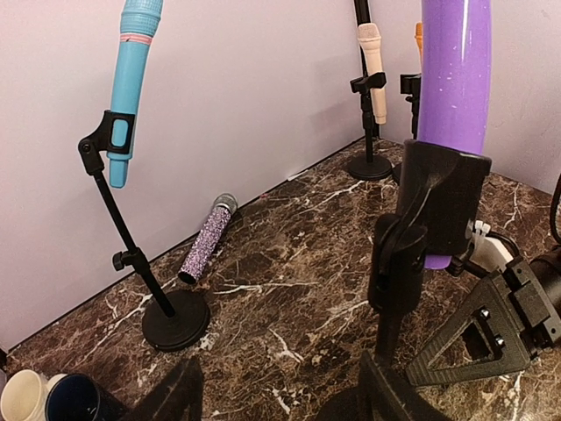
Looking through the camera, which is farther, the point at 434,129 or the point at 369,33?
the point at 369,33

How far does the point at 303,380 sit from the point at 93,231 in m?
0.447

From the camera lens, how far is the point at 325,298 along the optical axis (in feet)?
1.398

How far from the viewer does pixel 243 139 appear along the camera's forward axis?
0.643 meters

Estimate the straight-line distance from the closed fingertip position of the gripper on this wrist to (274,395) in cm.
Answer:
28.0

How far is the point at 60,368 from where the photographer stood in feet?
1.226

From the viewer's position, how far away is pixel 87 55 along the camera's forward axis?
38.8 cm

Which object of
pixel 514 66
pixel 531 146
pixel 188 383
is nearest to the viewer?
pixel 188 383

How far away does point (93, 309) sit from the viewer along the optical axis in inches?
18.99

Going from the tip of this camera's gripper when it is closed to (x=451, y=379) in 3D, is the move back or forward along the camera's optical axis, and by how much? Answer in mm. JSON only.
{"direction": "forward", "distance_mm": 50}

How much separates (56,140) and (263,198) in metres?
0.452

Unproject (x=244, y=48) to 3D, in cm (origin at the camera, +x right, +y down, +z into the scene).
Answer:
(-5.9, -34.0, 56.4)

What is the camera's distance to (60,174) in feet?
1.406

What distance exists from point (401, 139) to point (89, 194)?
856 millimetres

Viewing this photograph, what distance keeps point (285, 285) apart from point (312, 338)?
108mm

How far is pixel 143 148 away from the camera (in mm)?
515

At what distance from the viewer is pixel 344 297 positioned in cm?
42.0

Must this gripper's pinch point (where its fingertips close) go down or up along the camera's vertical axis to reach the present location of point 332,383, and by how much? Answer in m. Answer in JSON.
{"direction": "down", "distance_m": 0.152}

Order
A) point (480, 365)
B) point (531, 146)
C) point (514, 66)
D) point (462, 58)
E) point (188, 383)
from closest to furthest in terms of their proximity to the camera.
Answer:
point (188, 383), point (462, 58), point (480, 365), point (514, 66), point (531, 146)

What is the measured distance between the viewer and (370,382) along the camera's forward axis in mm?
72

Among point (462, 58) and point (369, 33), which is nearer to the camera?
point (462, 58)

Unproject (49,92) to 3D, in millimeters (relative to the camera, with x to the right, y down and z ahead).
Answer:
(-366, -195, 370)

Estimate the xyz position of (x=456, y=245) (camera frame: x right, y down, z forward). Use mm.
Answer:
(78, 14, 112)

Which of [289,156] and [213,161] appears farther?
[289,156]

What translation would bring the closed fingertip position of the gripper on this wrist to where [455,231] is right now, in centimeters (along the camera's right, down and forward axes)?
(7.4, -4.6, 1.7)

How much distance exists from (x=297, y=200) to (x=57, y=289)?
0.544 meters

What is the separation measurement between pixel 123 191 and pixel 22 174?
197 millimetres
